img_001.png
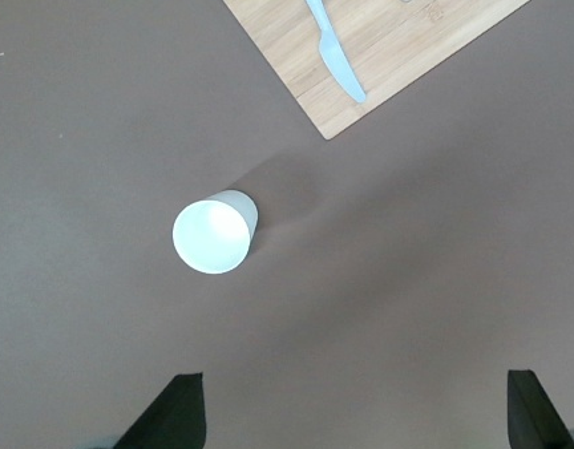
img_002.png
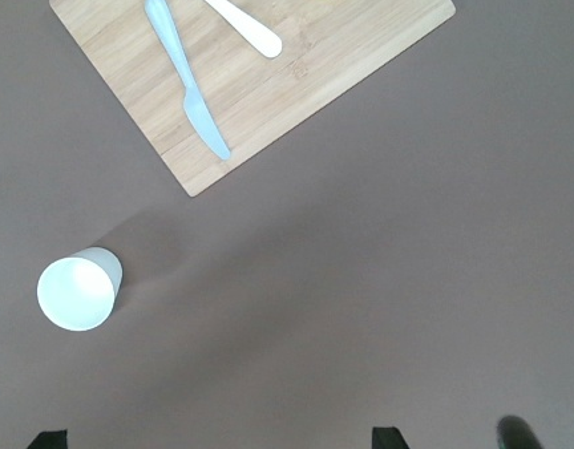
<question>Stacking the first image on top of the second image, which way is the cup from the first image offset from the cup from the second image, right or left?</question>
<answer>Right</answer>
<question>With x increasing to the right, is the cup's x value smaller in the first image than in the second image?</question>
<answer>No</answer>
